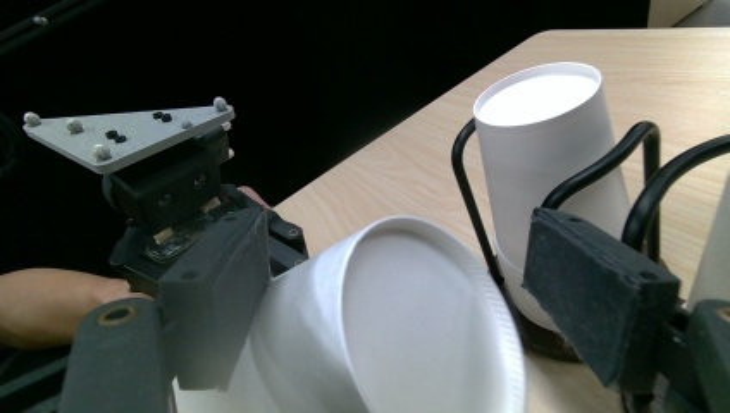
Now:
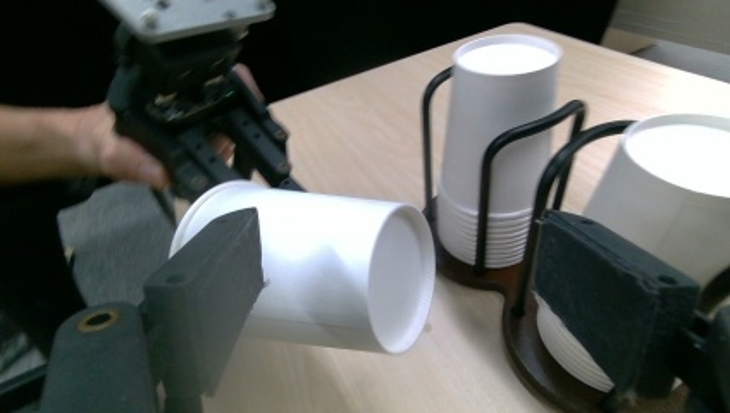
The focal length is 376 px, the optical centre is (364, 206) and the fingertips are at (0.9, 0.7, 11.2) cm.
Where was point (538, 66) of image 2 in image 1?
[578, 100]
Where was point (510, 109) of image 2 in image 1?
[558, 156]
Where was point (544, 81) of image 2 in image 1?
[592, 115]
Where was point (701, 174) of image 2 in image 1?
out of view
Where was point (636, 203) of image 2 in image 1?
out of view
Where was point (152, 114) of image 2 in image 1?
[152, 255]
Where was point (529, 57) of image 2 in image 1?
[564, 89]
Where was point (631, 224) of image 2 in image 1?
out of view
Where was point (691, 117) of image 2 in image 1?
out of view
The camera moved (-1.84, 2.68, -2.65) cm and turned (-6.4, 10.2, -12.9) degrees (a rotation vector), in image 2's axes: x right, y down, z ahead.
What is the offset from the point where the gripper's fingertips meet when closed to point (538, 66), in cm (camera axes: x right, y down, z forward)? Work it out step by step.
Same point in image 1: (578, 100)
Lens distortion: small
Without the rotation = (578, 100) rotated by (6.4, -10.2, 12.9) degrees = (523, 106)
Shift in y = 106 - 66 = 40 px
Pixels from centre = 106 - 206 = -100 px
Depth = (focal length * move down - pixels from centre * move ahead) / shift = (376 * 2.68 - (-100) * (-2.65)) / 40 = (1007.68 - 265) / 40 = 742.68 / 40 = 18.6 cm
Right of the camera = (x - centre x) * depth / focal length = (538 - 364) * 18.6 / 376 = 8.6 cm
Down from the camera = (y - centre y) * depth / focal length = (66 - 206) * 18.6 / 376 = -6.9 cm
From the fingertips = (right, down, depth) - fingertips = (8.6, -6.9, 18.6) - (0.9, 0.7, 11.2) = (7.7, -7.6, 7.4) cm
Between the fingers? no
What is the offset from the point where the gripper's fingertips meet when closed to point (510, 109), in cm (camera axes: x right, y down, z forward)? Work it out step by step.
Same point in image 1: (558, 156)
Lens distortion: small
Without the rotation = (558, 156) rotated by (6.4, -10.2, 12.9) degrees = (492, 153)
Shift in y = 153 - 109 = 44 px
Pixels from centre = 153 - 206 = -53 px
Depth = (focal length * move down - pixels from centre * move ahead) / shift = (376 * 2.68 - (-53) * (-2.65)) / 44 = (1007.68 - 140.45) / 44 = 867.23 / 44 = 19.7 cm
Right of the camera = (x - centre x) * depth / focal length = (510 - 364) * 19.7 / 376 = 7.6 cm
Down from the camera = (y - centre y) * depth / focal length = (109 - 206) * 19.7 / 376 = -5.1 cm
From the fingertips = (right, down, depth) - fingertips = (7.6, -5.1, 19.7) - (0.9, 0.7, 11.2) = (6.7, -5.8, 8.5) cm
Between the fingers? no
